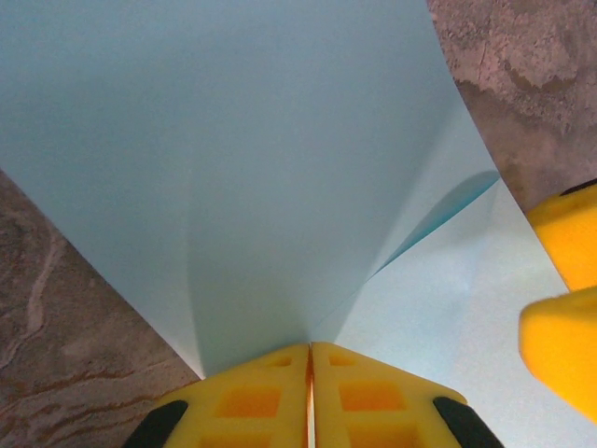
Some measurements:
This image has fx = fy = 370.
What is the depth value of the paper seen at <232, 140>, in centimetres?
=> Roughly 7.6 centimetres.
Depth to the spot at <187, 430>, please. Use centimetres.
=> Roughly 5.5 centimetres.
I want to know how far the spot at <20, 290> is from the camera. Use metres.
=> The spot at <20, 290> sits about 0.063 metres away.
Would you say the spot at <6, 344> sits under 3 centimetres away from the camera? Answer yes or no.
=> no
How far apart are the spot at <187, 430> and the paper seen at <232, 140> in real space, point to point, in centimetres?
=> ~5.3 centimetres
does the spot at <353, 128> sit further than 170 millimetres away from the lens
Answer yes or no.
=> no
